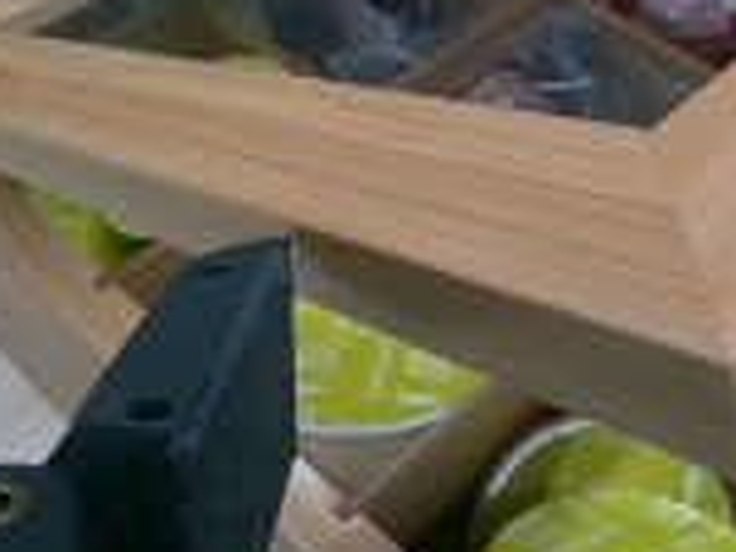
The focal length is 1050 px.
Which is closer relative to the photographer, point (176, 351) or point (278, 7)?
point (176, 351)

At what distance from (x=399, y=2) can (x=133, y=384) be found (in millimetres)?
208

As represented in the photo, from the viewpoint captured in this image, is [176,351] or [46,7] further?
[46,7]

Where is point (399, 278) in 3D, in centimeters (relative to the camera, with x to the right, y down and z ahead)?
(0.3, 0.0, 9.8)

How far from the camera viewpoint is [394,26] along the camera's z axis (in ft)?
0.861

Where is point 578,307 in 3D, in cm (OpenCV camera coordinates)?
(1.7, 0.2, 8.1)

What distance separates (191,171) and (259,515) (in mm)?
55

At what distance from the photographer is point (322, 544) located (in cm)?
17.4

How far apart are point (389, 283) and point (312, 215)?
11 mm

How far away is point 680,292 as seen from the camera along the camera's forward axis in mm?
78

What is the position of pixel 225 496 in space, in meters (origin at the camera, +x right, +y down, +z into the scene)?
(-0.011, 0.017, 0.080)

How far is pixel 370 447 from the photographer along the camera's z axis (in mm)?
187

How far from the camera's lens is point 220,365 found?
0.269 feet

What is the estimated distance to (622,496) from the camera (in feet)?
0.648

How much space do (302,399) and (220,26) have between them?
0.113 metres

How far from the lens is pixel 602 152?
96 mm

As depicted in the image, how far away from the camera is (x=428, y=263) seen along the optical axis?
0.094m

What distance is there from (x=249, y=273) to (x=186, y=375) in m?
0.016

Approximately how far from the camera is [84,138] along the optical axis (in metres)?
0.165
